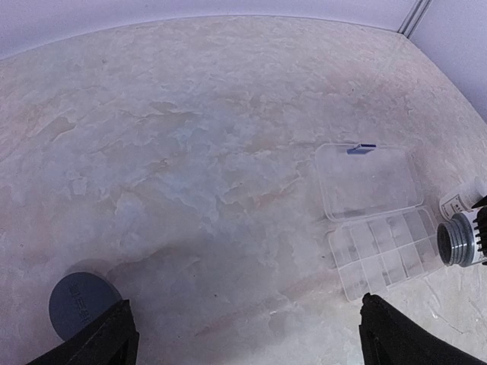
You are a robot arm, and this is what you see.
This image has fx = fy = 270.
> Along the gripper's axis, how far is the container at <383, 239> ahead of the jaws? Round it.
About 11 centimetres along the axis.
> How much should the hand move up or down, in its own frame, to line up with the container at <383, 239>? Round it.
You'd move 6 centimetres down.
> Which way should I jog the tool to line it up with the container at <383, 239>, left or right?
Looks like right.
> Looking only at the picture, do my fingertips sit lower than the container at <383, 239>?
Yes.
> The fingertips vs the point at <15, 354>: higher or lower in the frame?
In the frame, the fingertips appear higher than the point at <15, 354>.
